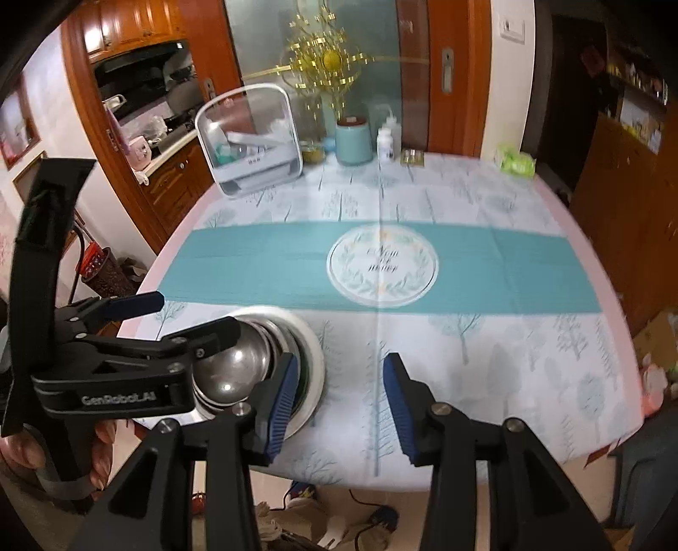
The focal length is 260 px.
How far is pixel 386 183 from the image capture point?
62.1 cm

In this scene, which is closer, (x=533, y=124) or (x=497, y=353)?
(x=497, y=353)

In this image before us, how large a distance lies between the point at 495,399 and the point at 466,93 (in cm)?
81.2

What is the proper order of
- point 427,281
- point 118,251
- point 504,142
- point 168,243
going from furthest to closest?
point 118,251 → point 504,142 → point 168,243 → point 427,281

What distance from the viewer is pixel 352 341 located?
37.1 centimetres

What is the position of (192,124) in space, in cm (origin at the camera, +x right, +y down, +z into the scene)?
(-118.2, -134.2, 150.4)

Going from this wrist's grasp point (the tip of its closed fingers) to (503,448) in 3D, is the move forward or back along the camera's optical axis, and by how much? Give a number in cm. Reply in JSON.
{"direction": "back", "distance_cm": 7.3}

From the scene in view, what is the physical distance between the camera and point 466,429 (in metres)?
0.064

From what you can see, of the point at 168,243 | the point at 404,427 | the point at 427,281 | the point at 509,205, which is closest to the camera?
the point at 404,427

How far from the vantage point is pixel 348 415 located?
1.008 feet

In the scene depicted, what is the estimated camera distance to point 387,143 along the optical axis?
646mm

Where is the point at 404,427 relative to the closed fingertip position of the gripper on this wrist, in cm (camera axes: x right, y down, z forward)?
(2.1, 1.0, -5.1)

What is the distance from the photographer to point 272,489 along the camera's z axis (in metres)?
0.788

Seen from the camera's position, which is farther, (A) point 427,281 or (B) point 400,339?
(A) point 427,281

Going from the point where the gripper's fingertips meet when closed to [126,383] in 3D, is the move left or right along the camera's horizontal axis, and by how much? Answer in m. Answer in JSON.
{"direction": "left", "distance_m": 0.080}

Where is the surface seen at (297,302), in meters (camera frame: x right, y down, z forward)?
(-0.070, 0.018, 0.422)

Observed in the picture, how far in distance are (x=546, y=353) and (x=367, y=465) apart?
0.322 metres

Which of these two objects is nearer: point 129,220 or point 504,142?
point 504,142

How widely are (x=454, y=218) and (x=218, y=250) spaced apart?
52.8 centimetres

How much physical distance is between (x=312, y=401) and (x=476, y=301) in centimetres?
29.9

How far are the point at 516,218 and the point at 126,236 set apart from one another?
181.4 centimetres

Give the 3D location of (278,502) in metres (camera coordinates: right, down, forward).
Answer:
(-0.244, 0.833, 0.749)

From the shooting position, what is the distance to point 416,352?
13.75 inches

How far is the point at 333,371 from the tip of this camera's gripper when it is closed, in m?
0.230

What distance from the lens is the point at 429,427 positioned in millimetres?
71

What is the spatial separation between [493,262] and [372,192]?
13.03 inches

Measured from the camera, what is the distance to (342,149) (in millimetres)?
672
